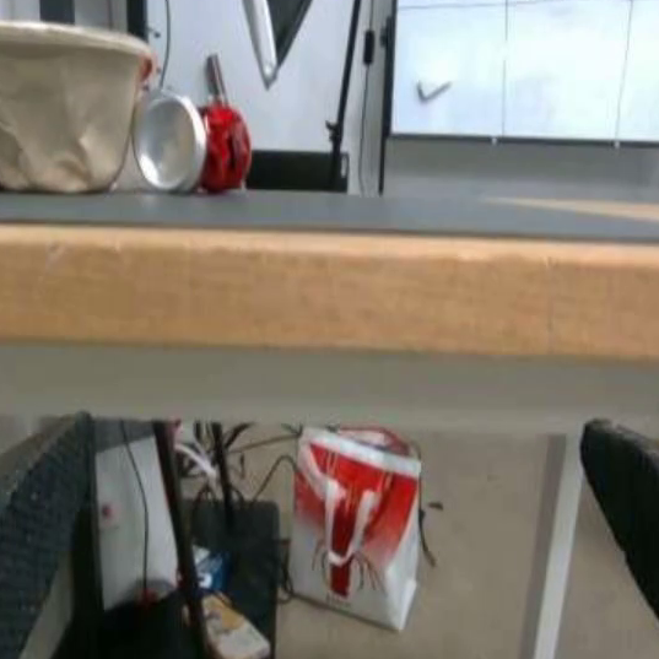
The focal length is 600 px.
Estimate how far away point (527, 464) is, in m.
2.191
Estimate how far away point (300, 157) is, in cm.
267.3
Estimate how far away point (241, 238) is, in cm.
15.4
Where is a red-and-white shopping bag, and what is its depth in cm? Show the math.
Pixel: (356, 485)
Opposite edges: (293, 523), (419, 532)
Size in the image = √((419 − 293)² + (532 − 523)²) = 126 px
Real size ≈ 29.1 cm
Depth = focal length × real size ÷ size in the image = 600 × 29.1 ÷ 126 = 138.6 cm
